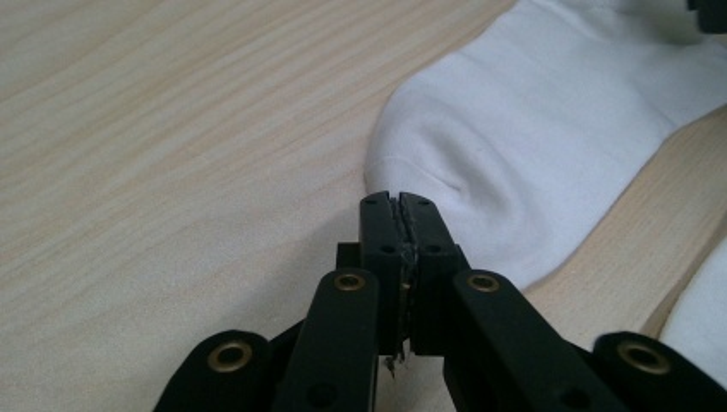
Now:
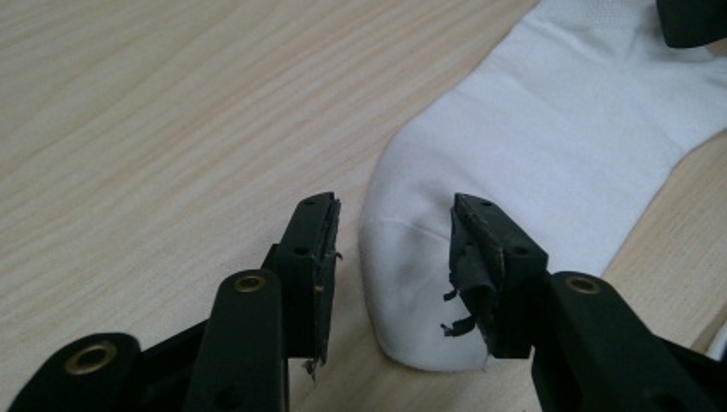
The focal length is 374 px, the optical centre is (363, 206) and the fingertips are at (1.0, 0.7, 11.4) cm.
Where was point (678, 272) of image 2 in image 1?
[644, 239]
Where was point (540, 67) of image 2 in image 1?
[542, 38]
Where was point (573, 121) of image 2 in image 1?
[570, 90]
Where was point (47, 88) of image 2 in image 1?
out of view
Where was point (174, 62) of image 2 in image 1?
[140, 23]
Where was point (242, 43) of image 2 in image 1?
[215, 7]
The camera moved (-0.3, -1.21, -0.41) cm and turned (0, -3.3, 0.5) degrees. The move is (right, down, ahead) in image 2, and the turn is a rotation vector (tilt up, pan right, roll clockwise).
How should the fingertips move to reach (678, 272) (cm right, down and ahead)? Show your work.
Same point in image 1: (644, 239)
Lens distortion: small
Corrected for the turn = (644, 239) rotated by (0, 3.3, -0.5) degrees = (680, 238)
Disparity in y = 238 − 272 = -34 px
Pixels from centre = 238 − 206 = 32 px
Depth = (focal length × move down − pixels from centre × move ahead) ÷ disparity = (374 × (-1.21) − 32 × (-0.41)) ÷ (-34) = (-452.54 − (-13.12)) ÷ (-34) = -439.42 ÷ (-34) = 12.9 cm
Right of the camera = (x − centre x) × depth ÷ focal length = (678 − 363) × 12.9 ÷ 374 = 10.9 cm
Down from the camera = (y − centre y) × depth ÷ focal length = (272 − 206) × 12.9 ÷ 374 = 2.3 cm
From the fingertips = (right, down, depth) − fingertips = (10.9, 2.3, 12.9) − (1.0, 0.7, 11.4) = (9.9, 1.6, 1.5) cm
Would closing now pinch that exact spot? no
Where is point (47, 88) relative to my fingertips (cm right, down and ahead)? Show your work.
Same point in image 1: out of view, so can't triangulate
Depth by eye ≈ 14.5 cm
Right of the camera ≈ -12.4 cm
Down from the camera ≈ -4.6 cm
From the fingertips = (right, down, depth) − fingertips = (-12.4, -4.6, 14.5) − (1.0, 0.7, 11.4) = (-13.4, -5.3, 3.1) cm
Would closing now pinch that exact spot? no
